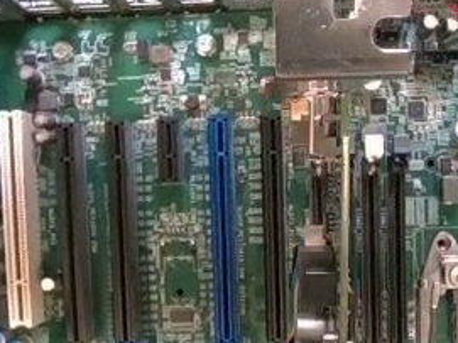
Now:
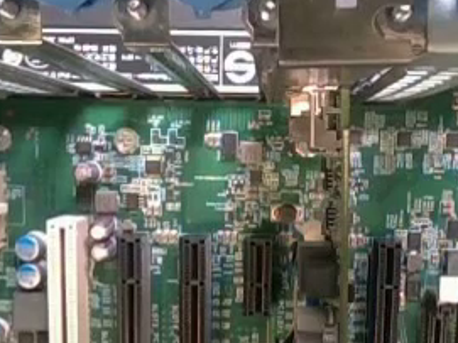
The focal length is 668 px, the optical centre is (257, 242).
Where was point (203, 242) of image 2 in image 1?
[123, 124]
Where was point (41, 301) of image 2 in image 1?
out of view
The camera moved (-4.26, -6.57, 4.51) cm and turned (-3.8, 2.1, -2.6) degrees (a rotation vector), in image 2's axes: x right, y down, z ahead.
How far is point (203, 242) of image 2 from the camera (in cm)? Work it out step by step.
In image 1: (123, 124)
Lens distortion: small
Corrected for the turn = (123, 124) rotated by (3.8, -2.1, 2.6) degrees = (102, 70)
Disparity in y = 70 − 242 = -172 px
Pixels from centre = 70 − 242 = -172 px
Depth = (focal length × move down − pixels from centre × move ahead) / disparity = (668 × (-6.57) − (-172) × 4.51) / (-172) = (-4388.76 − (-775.72)) / (-172) = -3613.04 / (-172) = 21.0 cm
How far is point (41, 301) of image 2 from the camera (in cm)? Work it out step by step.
In image 1: out of view, so can't triangulate
Estimated depth ≈ 21.8 cm
